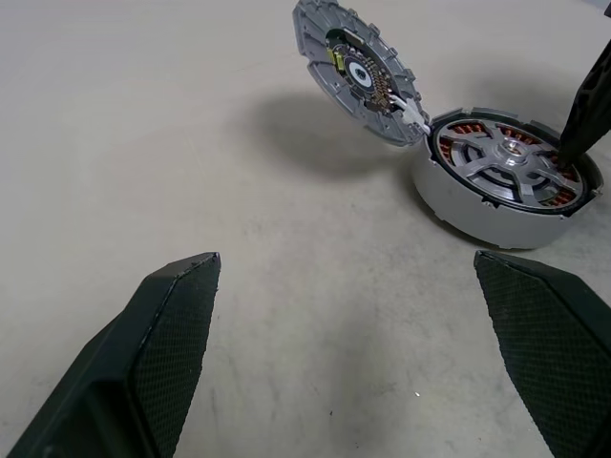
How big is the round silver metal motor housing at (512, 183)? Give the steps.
Actual span ≈ 8.3 cm
Opposite edges: (425, 139), (578, 216)
Span in the image = sqrt((578 - 425)^2 + (216 - 139)^2) = 171 px
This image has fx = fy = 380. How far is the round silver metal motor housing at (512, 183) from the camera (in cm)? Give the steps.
Depth = focal length * actual span / span in the image = 380 * 8.3 / 171 = 18.4 cm
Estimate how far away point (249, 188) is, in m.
0.200
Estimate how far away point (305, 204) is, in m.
0.196
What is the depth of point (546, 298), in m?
0.073
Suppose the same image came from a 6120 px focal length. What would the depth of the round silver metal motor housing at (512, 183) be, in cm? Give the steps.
Depth = focal length * actual span / span in the image = 6120 * 8.3 / 171 = 297.1 cm
